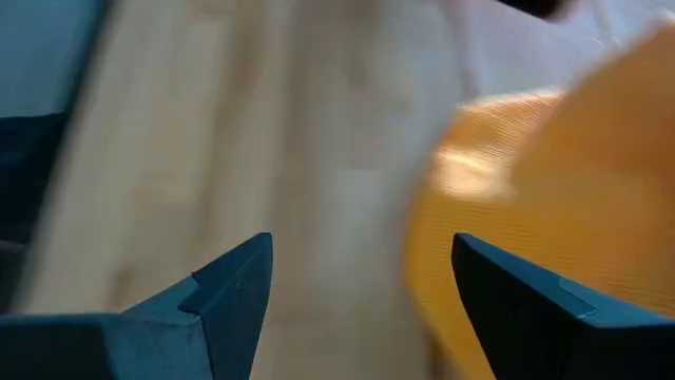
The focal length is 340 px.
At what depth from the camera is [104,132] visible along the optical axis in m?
0.238

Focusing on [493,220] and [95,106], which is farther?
[95,106]

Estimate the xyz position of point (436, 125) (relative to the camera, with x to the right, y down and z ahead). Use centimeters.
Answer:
(6.1, -4.1, 21.1)

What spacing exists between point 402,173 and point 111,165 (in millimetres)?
193

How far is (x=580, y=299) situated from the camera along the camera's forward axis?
6.5cm

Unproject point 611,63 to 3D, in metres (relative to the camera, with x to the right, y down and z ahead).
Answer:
(0.163, -0.076, 0.200)

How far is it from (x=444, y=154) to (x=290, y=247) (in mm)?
102

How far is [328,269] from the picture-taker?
7.30 inches

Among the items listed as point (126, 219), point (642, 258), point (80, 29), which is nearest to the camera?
point (642, 258)

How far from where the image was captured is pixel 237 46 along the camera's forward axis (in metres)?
0.254

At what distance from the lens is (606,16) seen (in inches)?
8.85

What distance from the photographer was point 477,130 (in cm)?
19.5

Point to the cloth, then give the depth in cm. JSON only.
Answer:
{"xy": [548, 190], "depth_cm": 18.1}

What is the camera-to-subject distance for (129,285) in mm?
196

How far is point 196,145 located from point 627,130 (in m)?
0.257

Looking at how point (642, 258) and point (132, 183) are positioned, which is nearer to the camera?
point (642, 258)

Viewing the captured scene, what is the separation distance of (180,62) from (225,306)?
24.0 cm

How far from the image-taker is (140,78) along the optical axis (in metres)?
0.253
